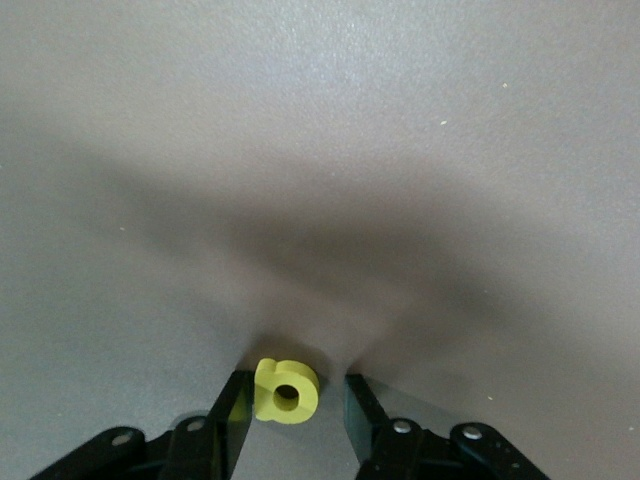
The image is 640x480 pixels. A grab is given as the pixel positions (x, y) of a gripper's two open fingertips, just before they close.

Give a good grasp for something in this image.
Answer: [[229, 384], [347, 393]]

